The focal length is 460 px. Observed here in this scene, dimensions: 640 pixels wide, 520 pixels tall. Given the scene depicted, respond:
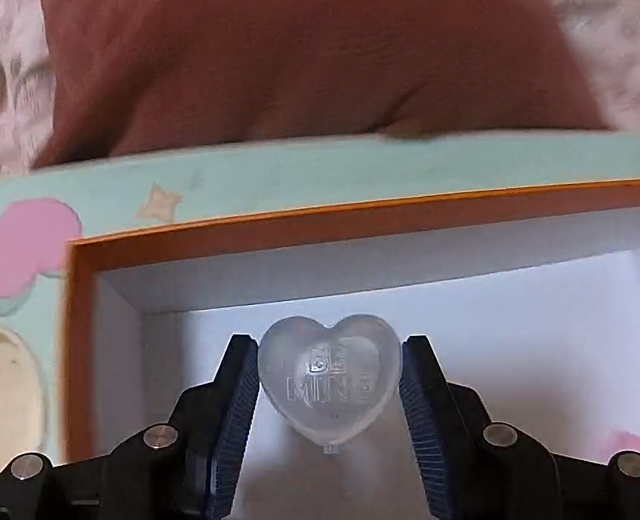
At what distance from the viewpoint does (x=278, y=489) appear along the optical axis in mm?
145

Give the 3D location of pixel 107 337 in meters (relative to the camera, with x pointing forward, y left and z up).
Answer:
(0.129, 0.065, -0.025)

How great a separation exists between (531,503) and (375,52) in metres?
0.174

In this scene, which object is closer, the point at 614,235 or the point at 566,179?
the point at 614,235

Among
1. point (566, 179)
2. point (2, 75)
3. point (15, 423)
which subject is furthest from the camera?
point (2, 75)

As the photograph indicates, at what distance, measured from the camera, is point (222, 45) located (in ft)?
0.557

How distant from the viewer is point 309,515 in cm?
14.1

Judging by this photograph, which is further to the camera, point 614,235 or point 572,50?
point 572,50

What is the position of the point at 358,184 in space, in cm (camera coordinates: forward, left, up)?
(19.7, -1.7, 3.3)

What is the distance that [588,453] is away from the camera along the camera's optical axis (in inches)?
5.94

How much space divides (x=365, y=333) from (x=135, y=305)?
0.083m

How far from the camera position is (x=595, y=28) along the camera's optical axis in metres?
0.364

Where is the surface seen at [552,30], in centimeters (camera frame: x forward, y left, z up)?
(19.7, -12.4, 12.0)

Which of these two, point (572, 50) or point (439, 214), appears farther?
point (572, 50)

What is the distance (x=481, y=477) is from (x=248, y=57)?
0.170m

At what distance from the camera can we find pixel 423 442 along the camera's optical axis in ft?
0.282

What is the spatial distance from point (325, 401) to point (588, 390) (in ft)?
0.401

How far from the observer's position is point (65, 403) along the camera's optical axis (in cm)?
9.4

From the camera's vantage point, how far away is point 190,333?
0.533 ft

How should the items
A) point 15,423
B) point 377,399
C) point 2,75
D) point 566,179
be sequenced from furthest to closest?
point 2,75 → point 566,179 → point 15,423 → point 377,399

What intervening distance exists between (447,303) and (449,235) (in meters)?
0.040

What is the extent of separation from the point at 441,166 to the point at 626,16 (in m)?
0.393

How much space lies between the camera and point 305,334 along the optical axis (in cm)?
12.5
